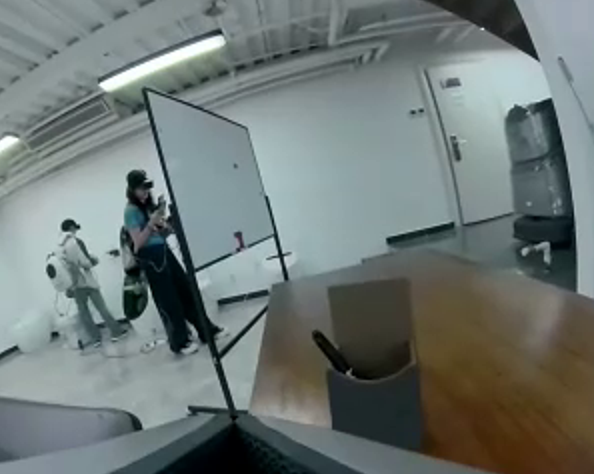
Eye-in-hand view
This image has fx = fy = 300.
Operator: How much distance separates the camera from the surface at <321, 355>?
A) 0.5 m B) 0.4 m
Robot: A
Operator: Give me the depth of the surface at <205, 21>.
A) 2.2 m B) 1.4 m
Robot: A
Operator: How far from the surface at <145, 243> is the pen near <333, 353>?
A) 3.2 m B) 1.6 m C) 4.5 m D) 2.2 m
Robot: D
